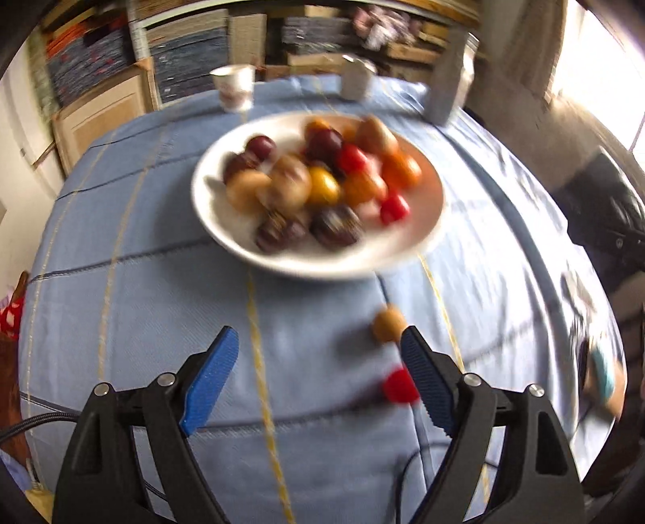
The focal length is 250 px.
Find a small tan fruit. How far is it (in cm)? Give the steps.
Pixel: (388, 323)
Endpoints: (379, 342), (398, 308)
Apparent size = sqrt((398 - 379)^2 + (342 - 308)^2) = 39 px
Real size ≈ 2.7 cm
Distance = focal length * real size / apparent size = 250 * 2.7 / 39 = 17.3 cm
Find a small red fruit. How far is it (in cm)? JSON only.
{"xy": [400, 388], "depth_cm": 14.4}
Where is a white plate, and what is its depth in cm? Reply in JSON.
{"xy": [226, 234], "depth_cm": 19.0}
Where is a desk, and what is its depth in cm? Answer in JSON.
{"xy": [141, 306], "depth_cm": 18.0}
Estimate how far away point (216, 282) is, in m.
0.198
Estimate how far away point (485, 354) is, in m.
0.174
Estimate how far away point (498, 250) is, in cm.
23.4
